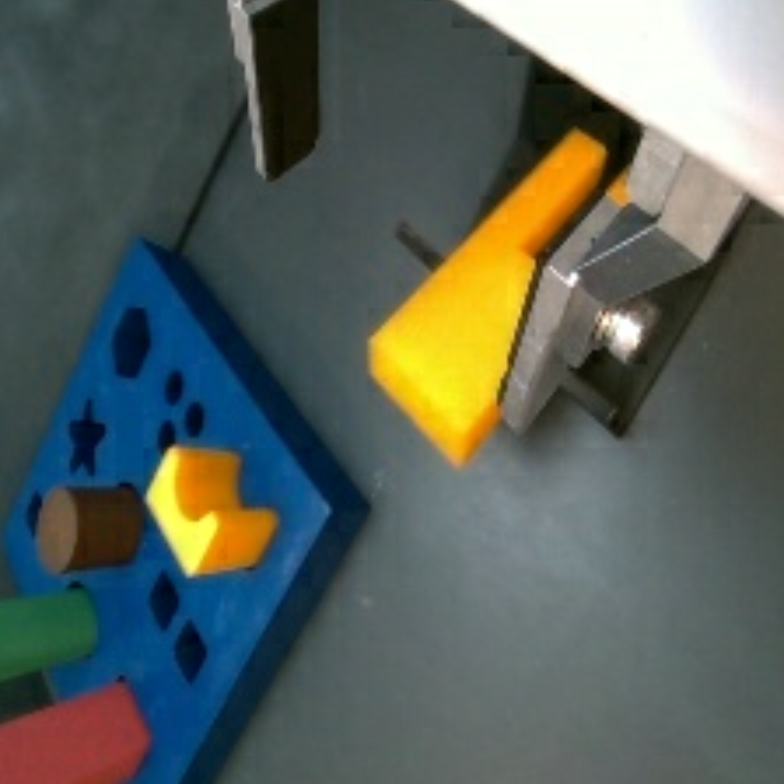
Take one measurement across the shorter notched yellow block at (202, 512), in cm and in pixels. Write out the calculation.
True size ≈ 4.9 cm
Opposite edges: (163, 535), (236, 493)
Size in pixels = √((236 − 163)² + (535 − 493)²) = 84 px
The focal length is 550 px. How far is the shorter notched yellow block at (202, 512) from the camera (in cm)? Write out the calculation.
Distance from the camera = focal length × true size / size in pixels = 550 × 4.9 / 84 = 32.1 cm
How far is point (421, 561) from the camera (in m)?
0.327
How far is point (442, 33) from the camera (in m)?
0.359
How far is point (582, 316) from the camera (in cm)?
11.7
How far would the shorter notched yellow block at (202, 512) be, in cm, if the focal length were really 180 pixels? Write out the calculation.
Distance from the camera = focal length × true size / size in pixels = 180 × 4.9 / 84 = 10.5 cm
